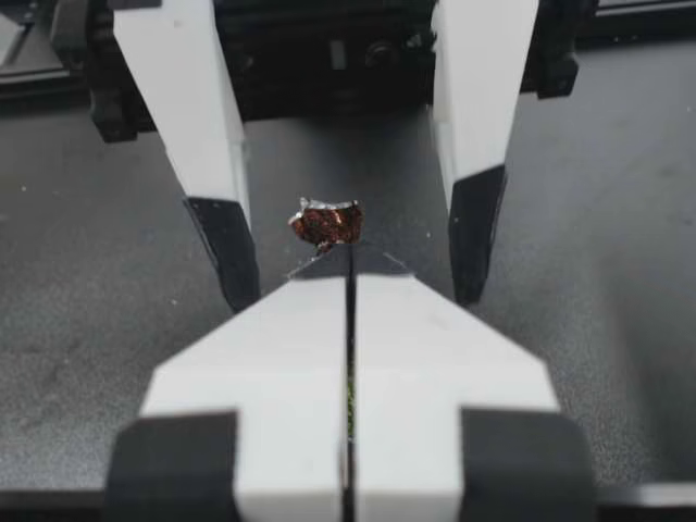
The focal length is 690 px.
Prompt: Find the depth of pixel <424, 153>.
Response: Depth: 48.6 centimetres.

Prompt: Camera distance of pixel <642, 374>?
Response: Somewhere near 36.1 centimetres.

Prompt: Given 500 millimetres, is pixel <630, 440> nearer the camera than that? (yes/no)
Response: yes

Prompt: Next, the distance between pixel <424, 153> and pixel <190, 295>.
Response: Somewhere around 18.9 centimetres.

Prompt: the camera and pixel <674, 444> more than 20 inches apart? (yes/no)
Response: no

